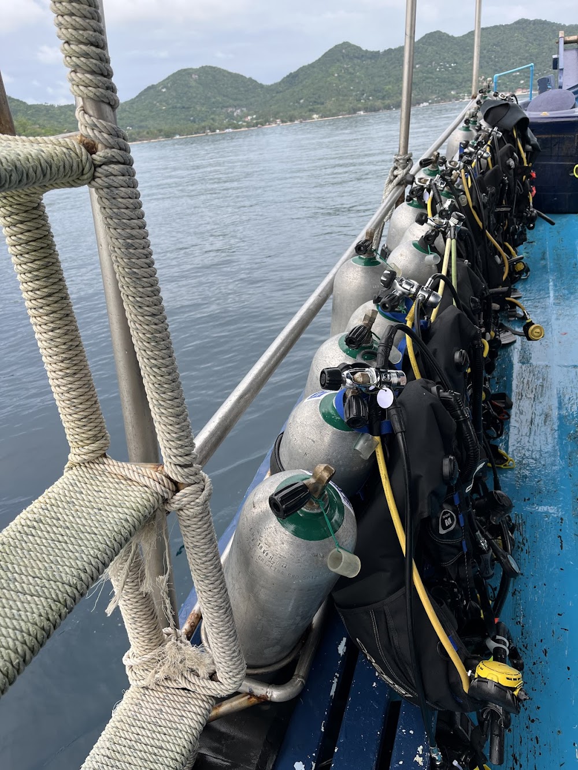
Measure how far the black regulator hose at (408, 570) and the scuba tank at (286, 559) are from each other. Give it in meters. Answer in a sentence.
The Euclidean distance from the black regulator hose at (408, 570) to the scuba tank at (286, 559) measures 0.26 meters.
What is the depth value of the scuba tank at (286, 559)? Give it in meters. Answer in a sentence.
The distance between the lens and the scuba tank at (286, 559) is 1.64 meters.
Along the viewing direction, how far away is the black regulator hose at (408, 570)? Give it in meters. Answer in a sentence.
The black regulator hose at (408, 570) appears at a camera distance of 1.65 meters.
